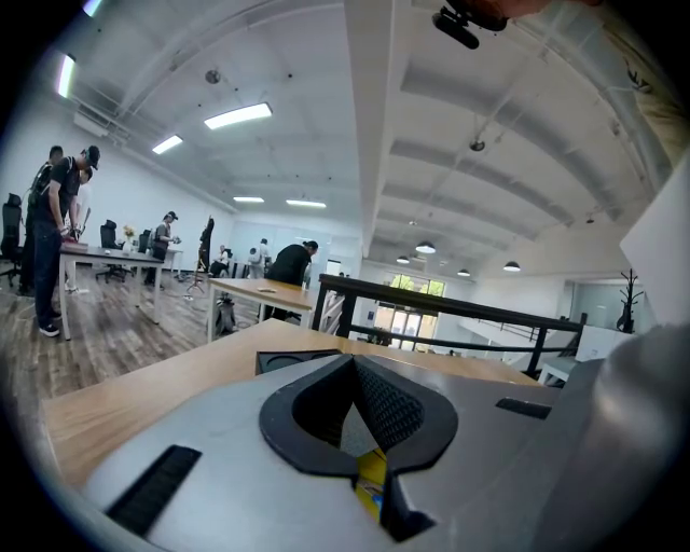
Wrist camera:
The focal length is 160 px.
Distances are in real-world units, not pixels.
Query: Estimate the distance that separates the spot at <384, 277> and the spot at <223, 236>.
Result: Around 19.6ft.
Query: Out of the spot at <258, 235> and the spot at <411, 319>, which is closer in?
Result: The spot at <258, 235>.
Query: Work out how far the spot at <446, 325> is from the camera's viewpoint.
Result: Around 19.2ft.
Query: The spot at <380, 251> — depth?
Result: Around 19.8ft.
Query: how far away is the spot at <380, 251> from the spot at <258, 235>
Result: Around 14.2ft.
